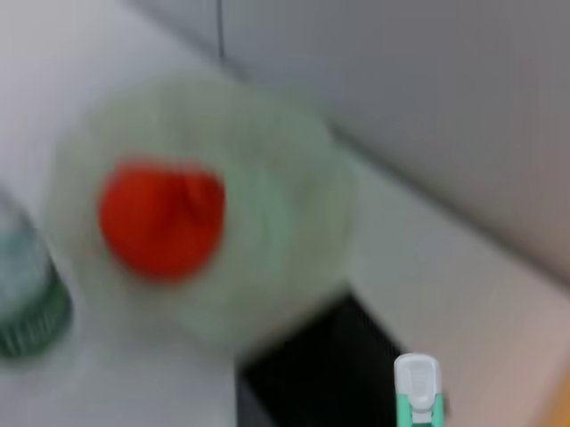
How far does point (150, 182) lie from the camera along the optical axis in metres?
0.359

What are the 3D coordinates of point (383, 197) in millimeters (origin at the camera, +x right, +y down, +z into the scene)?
(77, -14, 447)

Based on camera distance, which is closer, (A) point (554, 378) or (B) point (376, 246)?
(A) point (554, 378)

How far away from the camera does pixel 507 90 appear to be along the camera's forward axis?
357 mm

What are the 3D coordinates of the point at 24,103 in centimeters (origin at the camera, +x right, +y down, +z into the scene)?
(-23.3, -9.7, 47.6)

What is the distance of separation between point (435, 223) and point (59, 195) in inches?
11.73

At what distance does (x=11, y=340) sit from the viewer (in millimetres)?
320

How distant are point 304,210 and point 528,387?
196mm

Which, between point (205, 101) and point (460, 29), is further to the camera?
point (205, 101)

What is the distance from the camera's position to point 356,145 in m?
0.481

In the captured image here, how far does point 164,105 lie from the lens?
1.461ft

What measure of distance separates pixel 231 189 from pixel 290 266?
0.286ft

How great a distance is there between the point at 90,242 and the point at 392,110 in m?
0.255

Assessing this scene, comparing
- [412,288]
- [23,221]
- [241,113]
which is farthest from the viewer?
[241,113]

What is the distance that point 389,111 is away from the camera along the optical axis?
1.441ft

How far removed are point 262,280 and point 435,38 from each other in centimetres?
20.7

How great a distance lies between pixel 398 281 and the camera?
40.3 cm

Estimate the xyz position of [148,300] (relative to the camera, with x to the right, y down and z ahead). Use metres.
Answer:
(-0.100, 0.060, 0.381)

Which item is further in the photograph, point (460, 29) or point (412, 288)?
point (412, 288)

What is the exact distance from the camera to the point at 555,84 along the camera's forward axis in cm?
33.3

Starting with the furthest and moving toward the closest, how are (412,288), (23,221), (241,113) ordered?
(241,113), (412,288), (23,221)

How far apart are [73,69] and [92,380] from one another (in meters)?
0.297

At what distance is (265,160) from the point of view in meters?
0.447
